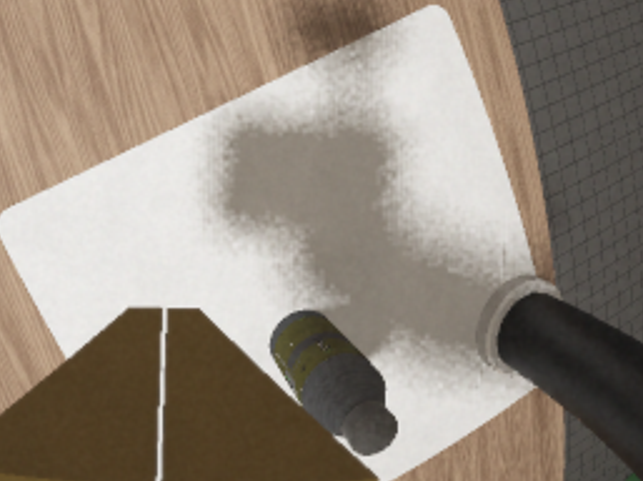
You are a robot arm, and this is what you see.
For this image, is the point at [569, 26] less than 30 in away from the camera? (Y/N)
N

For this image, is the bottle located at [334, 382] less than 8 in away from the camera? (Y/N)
N

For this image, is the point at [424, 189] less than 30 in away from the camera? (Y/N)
Y

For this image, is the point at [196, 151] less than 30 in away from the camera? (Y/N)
Y

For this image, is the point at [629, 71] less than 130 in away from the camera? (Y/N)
Y

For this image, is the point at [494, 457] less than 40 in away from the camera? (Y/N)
Y

